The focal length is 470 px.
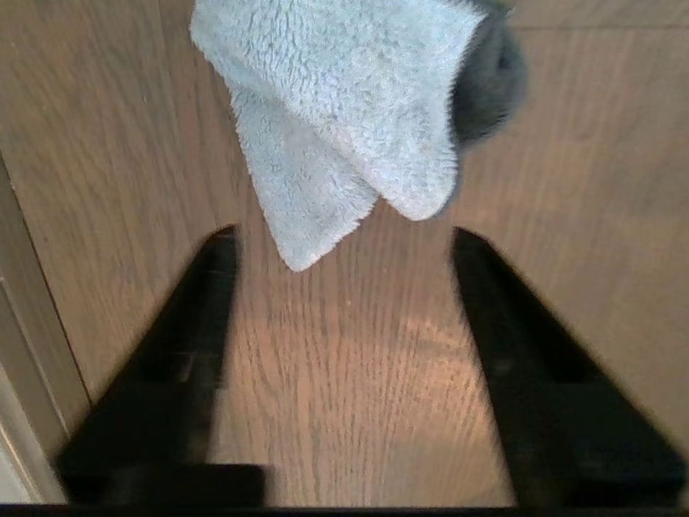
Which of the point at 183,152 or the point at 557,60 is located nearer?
the point at 557,60

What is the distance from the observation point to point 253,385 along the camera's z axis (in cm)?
34.7

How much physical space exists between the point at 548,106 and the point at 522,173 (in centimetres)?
3.4

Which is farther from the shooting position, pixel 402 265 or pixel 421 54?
pixel 402 265

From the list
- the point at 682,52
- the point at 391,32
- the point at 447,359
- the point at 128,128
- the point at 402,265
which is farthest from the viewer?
the point at 447,359

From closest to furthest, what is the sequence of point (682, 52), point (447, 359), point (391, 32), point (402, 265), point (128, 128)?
1. point (391, 32)
2. point (682, 52)
3. point (128, 128)
4. point (402, 265)
5. point (447, 359)

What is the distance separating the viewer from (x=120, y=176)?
263 millimetres

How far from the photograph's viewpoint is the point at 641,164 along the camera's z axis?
244 millimetres

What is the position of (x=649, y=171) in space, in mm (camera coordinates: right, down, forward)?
(151, -43, 246)

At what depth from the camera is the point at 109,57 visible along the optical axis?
0.749 ft

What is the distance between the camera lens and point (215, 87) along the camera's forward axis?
234 mm

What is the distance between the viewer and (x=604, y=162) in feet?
0.802

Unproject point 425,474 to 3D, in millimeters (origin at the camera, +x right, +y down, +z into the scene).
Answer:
(65, 177, 387)

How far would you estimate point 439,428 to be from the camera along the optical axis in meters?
0.358

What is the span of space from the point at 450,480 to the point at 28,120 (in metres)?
0.394

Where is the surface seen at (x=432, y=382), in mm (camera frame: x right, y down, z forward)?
(60, 87, 333)

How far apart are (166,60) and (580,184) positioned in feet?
0.718

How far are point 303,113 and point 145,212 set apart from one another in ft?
0.501

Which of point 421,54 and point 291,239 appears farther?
point 291,239

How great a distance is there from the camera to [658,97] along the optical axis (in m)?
0.227

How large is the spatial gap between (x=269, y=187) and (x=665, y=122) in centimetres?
18.9

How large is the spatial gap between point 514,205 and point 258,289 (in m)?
0.159

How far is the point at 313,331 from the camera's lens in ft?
1.035
